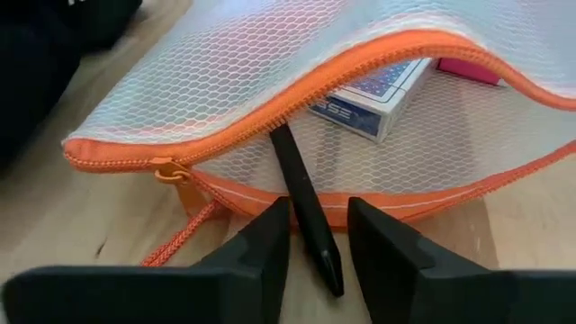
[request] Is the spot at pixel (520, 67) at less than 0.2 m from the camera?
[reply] yes
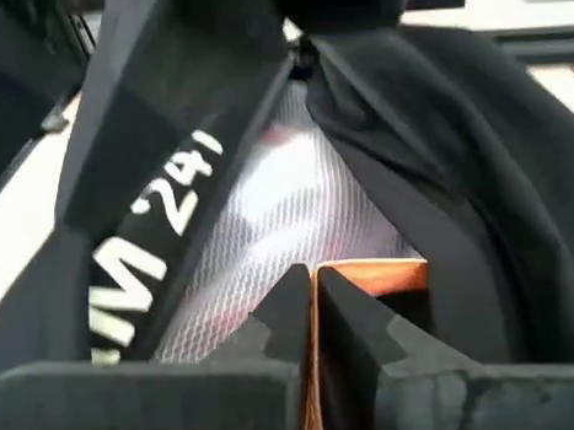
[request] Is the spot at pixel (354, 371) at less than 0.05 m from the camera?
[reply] no
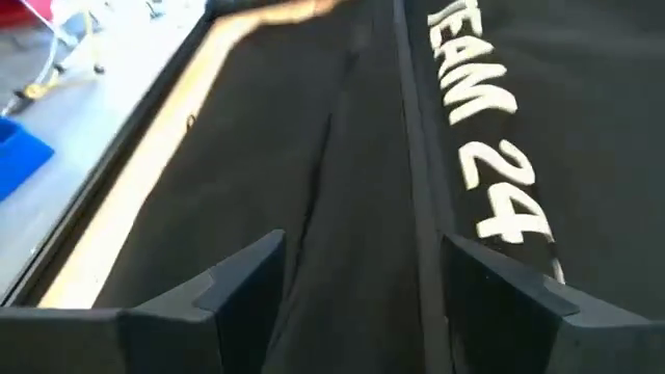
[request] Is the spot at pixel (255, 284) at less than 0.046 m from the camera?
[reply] no
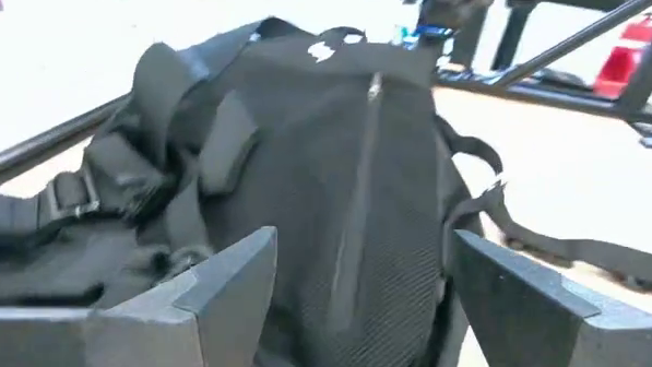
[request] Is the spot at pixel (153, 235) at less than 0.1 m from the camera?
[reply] no
